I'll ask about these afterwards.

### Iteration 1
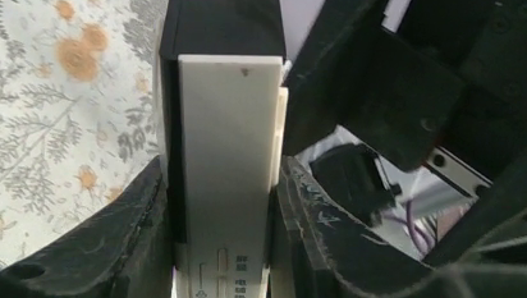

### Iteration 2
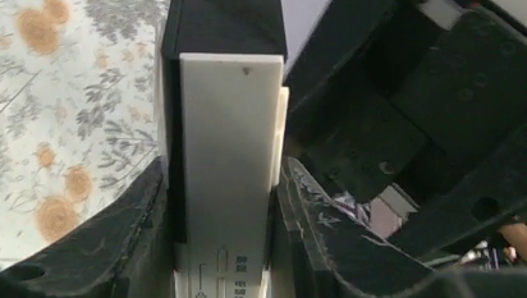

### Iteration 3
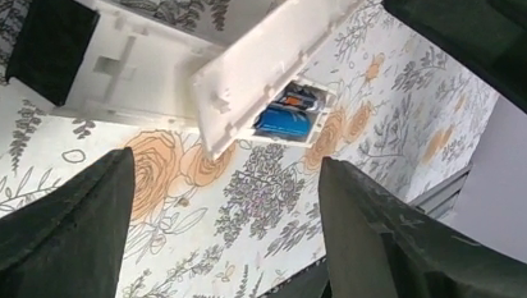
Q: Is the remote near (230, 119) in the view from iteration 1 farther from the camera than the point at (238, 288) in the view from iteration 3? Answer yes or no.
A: No.

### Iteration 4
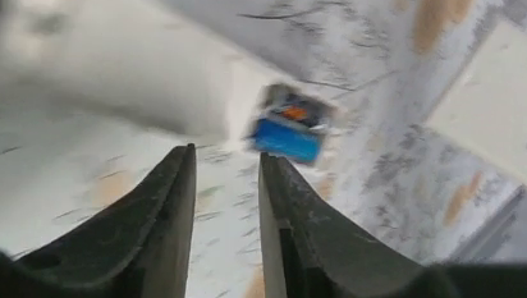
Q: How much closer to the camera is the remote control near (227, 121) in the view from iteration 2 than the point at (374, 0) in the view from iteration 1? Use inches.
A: 3.5 inches.
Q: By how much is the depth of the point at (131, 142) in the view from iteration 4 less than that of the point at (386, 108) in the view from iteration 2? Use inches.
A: 2.1 inches.

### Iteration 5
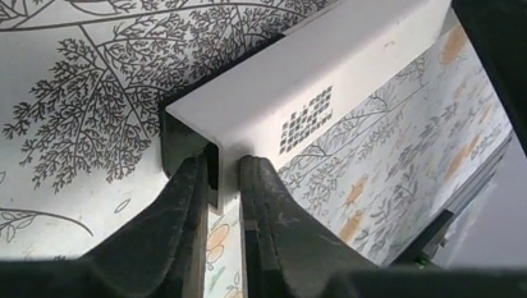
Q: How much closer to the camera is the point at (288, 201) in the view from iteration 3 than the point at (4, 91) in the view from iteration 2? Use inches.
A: 4.1 inches.
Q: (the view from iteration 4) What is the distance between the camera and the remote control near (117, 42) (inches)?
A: 4.9 inches.
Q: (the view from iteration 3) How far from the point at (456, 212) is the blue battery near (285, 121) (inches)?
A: 25.7 inches.
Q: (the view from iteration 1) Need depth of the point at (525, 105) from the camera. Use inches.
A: 7.6 inches.
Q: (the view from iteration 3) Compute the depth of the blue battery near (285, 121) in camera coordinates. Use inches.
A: 8.7 inches.
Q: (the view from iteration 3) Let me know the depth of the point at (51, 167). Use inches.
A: 6.4 inches.
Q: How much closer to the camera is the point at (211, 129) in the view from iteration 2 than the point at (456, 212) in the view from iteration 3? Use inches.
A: 27.7 inches.
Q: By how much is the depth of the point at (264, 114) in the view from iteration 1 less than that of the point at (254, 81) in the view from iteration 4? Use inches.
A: 2.3 inches.
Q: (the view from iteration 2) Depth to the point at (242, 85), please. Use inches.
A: 4.0 inches.
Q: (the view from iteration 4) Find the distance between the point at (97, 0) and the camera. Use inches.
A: 4.5 inches.
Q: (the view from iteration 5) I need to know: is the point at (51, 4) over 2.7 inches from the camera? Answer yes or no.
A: Yes.
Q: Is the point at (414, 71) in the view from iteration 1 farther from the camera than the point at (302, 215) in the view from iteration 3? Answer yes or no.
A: No.
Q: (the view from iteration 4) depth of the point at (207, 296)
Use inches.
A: 9.0 inches.
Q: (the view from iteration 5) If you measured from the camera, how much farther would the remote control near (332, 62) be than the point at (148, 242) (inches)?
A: 3.1 inches.
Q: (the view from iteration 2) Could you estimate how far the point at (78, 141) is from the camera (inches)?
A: 18.9 inches.
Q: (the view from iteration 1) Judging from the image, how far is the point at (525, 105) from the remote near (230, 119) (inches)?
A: 5.2 inches.
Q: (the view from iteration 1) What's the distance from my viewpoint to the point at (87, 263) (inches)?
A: 3.0 inches.
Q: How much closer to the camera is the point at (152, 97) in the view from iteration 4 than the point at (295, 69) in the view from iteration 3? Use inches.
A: 2.6 inches.
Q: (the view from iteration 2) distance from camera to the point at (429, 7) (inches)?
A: 7.7 inches.
